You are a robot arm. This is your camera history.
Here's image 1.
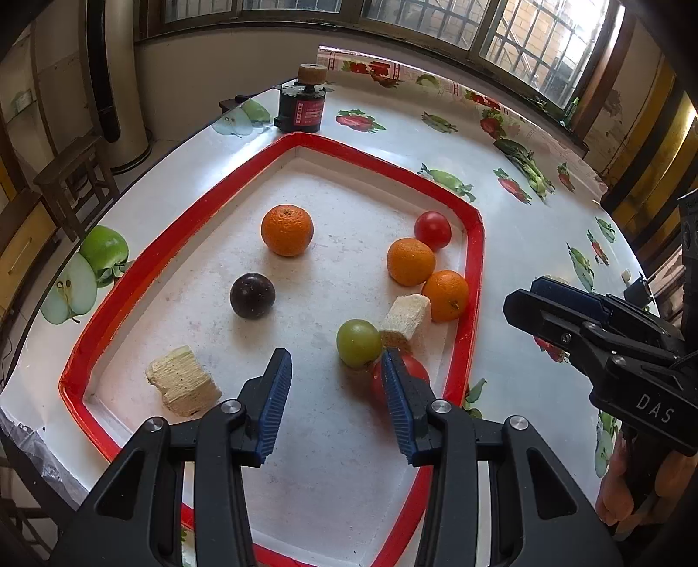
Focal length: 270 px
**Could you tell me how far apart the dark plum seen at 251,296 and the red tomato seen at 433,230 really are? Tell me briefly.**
~14.6 centimeters

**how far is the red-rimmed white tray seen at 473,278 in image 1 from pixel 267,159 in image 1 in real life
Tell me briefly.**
20.4 centimeters

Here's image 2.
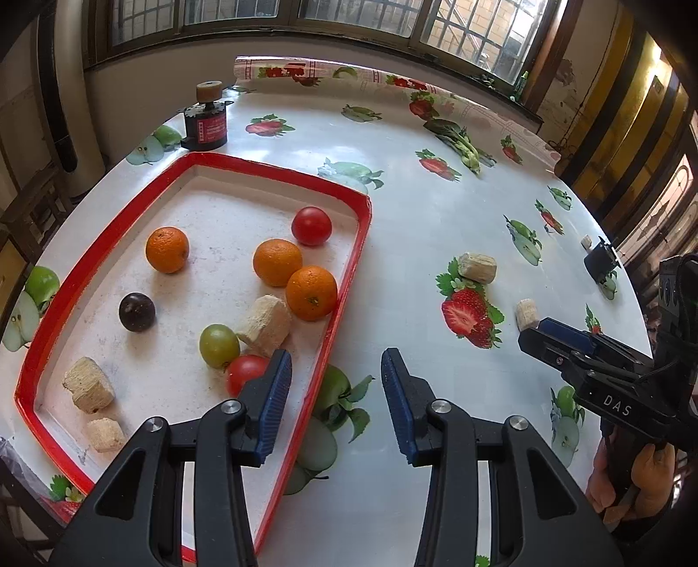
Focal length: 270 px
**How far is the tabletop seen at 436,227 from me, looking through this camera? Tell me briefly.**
Somewhere near 27.7 centimeters.

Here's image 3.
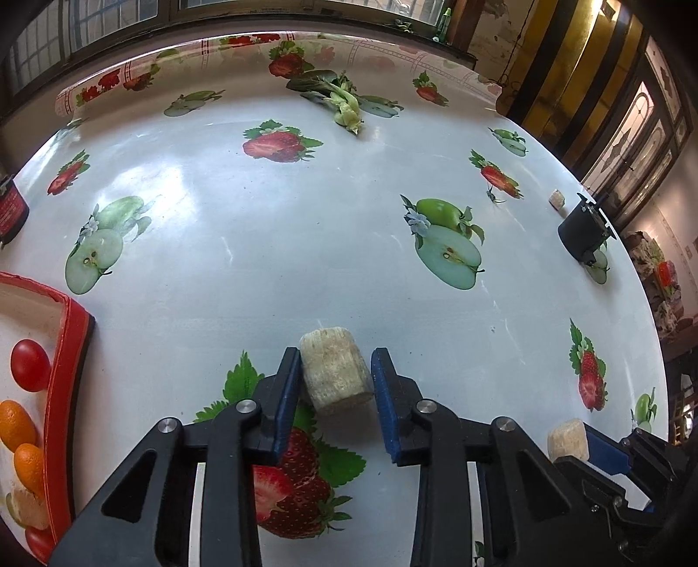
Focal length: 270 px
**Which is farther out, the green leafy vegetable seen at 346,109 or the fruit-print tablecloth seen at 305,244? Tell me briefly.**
Looks like the green leafy vegetable.

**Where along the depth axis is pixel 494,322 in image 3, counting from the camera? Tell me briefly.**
It's 16.1 centimeters away.

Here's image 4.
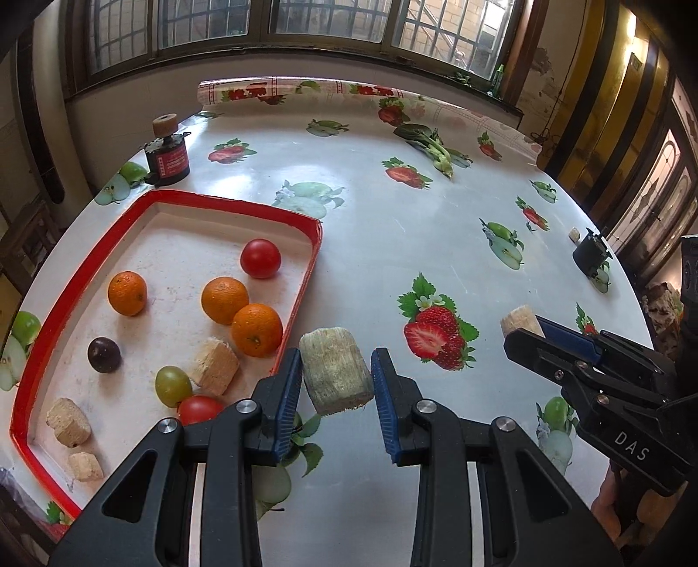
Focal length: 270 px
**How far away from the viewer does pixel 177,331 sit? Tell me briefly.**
Somewhere near 17.8 centimeters.

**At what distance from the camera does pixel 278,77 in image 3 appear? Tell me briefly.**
Estimated at 32.6 centimeters.

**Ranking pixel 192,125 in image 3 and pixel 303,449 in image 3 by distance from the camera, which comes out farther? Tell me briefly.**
Pixel 192,125 in image 3, it's more distant.

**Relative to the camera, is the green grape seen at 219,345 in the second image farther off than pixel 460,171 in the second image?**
nope

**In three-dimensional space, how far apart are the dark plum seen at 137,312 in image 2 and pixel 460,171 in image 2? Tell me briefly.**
Close to 46.3 centimeters.

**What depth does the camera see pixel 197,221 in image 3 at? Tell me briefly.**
Depth: 16.4 centimeters.

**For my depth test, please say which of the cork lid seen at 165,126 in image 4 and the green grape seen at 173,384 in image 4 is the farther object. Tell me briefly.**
The cork lid, by depth.

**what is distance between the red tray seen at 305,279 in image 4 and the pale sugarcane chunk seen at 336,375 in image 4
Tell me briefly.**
roughly 9.8 centimeters

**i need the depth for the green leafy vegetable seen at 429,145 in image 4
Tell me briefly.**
It's roughly 43.2 centimeters from the lens.

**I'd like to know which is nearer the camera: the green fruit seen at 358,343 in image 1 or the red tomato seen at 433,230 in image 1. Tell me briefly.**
Looks like the green fruit.

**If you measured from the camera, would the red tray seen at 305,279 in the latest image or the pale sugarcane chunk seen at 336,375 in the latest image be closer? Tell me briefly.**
The pale sugarcane chunk is closest.

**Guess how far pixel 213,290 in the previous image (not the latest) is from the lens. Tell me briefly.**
About 14.1 centimeters.

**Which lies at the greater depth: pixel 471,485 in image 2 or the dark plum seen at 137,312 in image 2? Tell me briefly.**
That's the dark plum seen at 137,312 in image 2.

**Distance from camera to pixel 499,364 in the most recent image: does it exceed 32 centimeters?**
nope

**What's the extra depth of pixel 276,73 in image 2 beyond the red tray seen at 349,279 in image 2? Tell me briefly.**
20.2 centimeters more distance.

